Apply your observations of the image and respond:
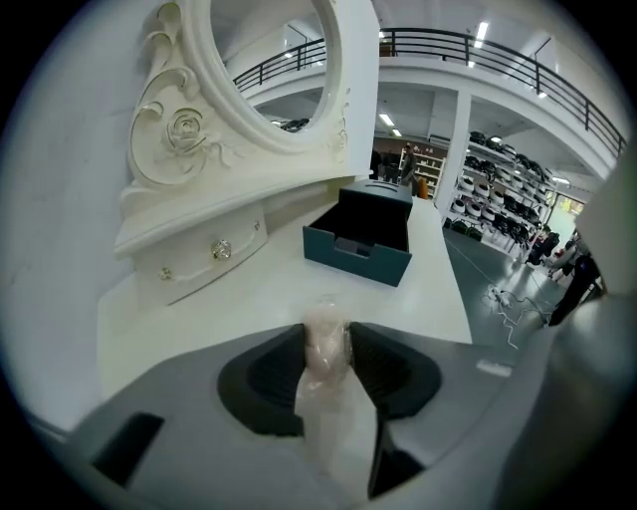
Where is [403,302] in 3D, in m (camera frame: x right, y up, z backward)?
(0.099, -0.058, -0.163)

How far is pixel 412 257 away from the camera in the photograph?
23.8cm

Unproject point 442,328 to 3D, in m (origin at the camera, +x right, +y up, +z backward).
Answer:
(0.138, -0.084, -0.134)

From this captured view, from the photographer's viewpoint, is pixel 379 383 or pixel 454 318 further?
pixel 454 318

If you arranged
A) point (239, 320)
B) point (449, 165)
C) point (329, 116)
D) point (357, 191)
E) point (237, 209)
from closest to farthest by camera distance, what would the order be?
point (239, 320) < point (237, 209) < point (357, 191) < point (329, 116) < point (449, 165)

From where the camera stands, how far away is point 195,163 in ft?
0.582

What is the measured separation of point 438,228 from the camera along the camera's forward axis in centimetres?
36.2

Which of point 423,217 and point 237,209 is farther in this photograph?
point 423,217

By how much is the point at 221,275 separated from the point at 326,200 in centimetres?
37.1

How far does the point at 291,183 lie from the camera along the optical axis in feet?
0.796

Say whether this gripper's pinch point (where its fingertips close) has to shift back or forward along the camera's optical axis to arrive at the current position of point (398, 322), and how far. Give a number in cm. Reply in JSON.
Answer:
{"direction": "forward", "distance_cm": 3.2}

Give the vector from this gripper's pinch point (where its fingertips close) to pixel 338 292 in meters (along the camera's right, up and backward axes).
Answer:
(0.013, 0.009, -0.063)

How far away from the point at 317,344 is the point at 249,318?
76 mm

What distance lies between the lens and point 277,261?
8.28 inches

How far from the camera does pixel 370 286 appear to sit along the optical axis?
0.181m

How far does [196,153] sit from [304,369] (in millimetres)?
318

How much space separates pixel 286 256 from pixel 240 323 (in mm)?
114

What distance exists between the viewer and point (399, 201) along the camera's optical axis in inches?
10.33

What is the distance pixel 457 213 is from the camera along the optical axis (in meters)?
2.162

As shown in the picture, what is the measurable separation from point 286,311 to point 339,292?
0.065 m

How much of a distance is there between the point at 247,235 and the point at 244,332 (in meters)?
0.127

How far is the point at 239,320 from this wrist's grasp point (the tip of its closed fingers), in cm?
9.4

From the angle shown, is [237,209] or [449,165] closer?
[237,209]

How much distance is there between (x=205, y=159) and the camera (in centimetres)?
18.9

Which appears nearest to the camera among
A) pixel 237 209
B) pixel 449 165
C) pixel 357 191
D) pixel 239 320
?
pixel 239 320

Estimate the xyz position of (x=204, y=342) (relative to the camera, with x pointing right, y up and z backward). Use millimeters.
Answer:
(-109, -82, -108)

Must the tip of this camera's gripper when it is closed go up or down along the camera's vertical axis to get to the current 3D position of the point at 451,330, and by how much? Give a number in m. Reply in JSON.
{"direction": "down", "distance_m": 0.035}
